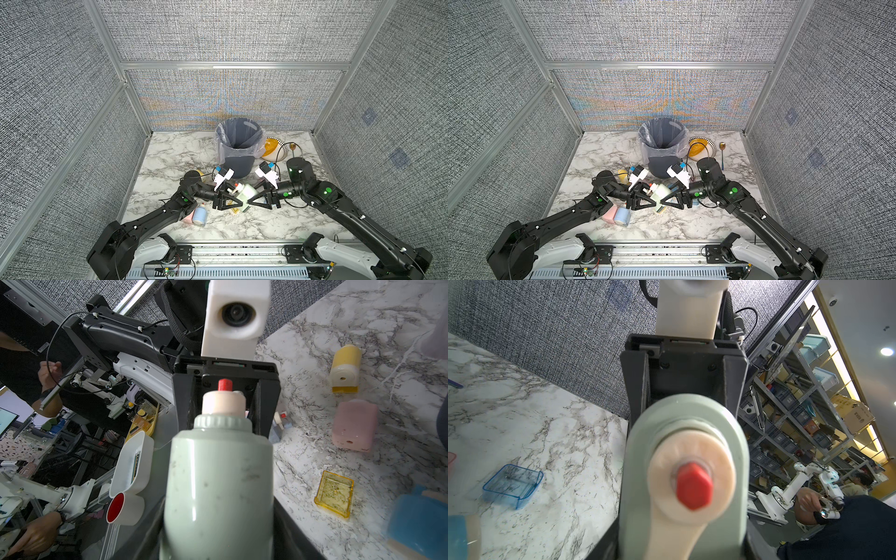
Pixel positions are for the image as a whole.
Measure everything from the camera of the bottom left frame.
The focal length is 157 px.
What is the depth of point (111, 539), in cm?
55.8
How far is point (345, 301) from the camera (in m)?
0.505
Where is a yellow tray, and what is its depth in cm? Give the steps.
Position in the image: (334, 497)
Opposite edges: (330, 510), (342, 476)
Apparent size = √((342 - 330)² + (510 - 476)²) = 36 px
Physical size ≈ 6.3 cm
Distance = focal length × physical size / apparent size = 157 × 6.3 / 36 = 27.5 cm
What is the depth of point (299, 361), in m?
0.490
